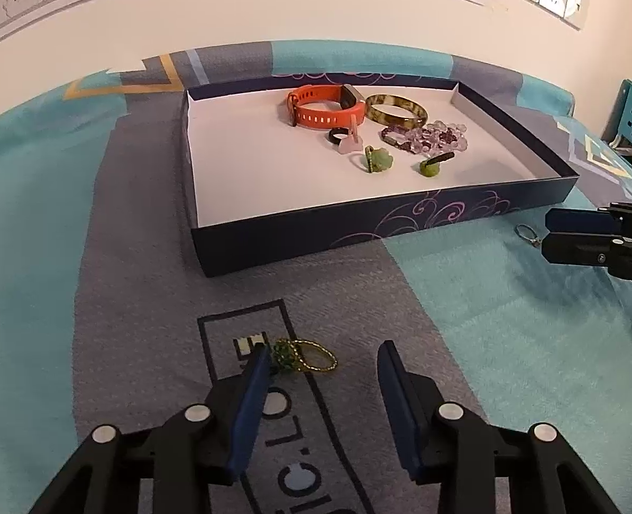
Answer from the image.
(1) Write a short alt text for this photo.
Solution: A robot gripper reaches toward a ring on patterned fabric, with a shallow box of jewelry behind it.
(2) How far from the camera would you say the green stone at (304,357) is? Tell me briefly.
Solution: About 12.9 cm.
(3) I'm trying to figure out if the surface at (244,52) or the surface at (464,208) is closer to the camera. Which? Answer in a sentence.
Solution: It's the surface at (464,208).
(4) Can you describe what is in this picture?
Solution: Black gripper jaws are on either side of a gold-colored ring with a green top, lying on grey and teal fabric in front of a shallow dark-edged box holding an orange wristband, a bracelet and other small accessories.
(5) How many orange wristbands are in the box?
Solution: Just one.
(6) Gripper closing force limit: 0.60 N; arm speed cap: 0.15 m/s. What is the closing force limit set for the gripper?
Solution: The gripper's closing force limit is 0.60 N.
